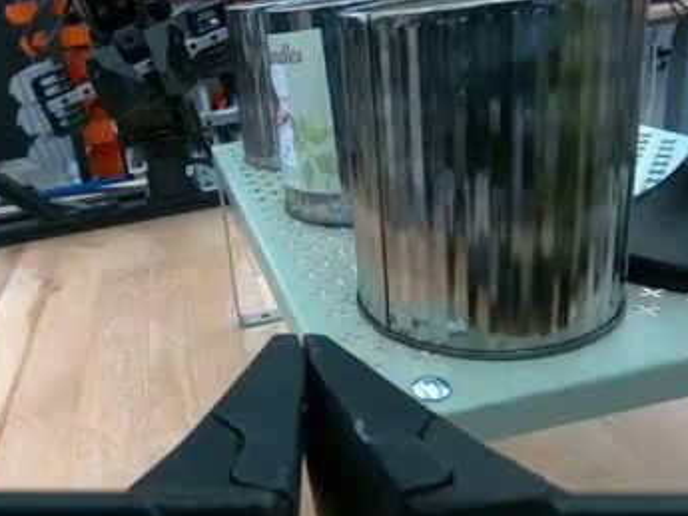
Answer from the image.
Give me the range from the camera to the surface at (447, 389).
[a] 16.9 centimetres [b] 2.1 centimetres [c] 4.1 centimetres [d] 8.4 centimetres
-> [a] 16.9 centimetres
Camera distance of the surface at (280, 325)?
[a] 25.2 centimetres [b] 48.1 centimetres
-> [b] 48.1 centimetres
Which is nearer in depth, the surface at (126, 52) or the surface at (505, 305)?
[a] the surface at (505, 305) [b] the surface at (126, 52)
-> [a] the surface at (505, 305)
